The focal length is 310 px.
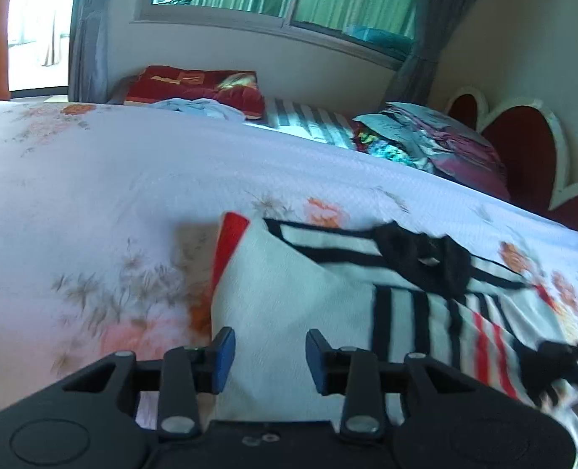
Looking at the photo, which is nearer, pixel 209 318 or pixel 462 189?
pixel 209 318

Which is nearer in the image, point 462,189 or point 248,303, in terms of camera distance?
point 248,303

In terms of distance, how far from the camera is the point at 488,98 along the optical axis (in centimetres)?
152.5

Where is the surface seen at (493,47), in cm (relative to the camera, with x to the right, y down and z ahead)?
(130.7, -121.7, 139.5)

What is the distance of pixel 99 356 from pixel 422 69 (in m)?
2.075

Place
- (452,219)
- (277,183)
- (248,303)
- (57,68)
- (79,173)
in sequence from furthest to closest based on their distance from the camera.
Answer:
(57,68)
(452,219)
(277,183)
(79,173)
(248,303)

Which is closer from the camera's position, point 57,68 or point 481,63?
point 481,63

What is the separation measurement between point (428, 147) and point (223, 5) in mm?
1481

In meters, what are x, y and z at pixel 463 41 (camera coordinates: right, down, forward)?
(1.155, -1.286, 1.522)

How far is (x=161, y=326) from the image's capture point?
0.203 m

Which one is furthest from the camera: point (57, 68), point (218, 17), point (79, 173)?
point (57, 68)

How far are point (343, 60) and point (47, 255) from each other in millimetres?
1892

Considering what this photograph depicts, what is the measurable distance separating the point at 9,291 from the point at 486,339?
43.0cm

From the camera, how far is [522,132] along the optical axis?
1.209 metres

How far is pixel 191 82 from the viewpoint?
1.357 m

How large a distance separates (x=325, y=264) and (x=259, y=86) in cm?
168.2

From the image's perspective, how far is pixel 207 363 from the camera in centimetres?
9.6

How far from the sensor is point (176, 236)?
275 millimetres

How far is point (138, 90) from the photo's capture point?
116.1 centimetres

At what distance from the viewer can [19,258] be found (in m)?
0.194

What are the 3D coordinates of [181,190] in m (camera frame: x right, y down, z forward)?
(-0.115, -0.049, 0.324)

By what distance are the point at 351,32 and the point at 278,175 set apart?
1.956 meters

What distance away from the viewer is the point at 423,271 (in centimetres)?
32.6
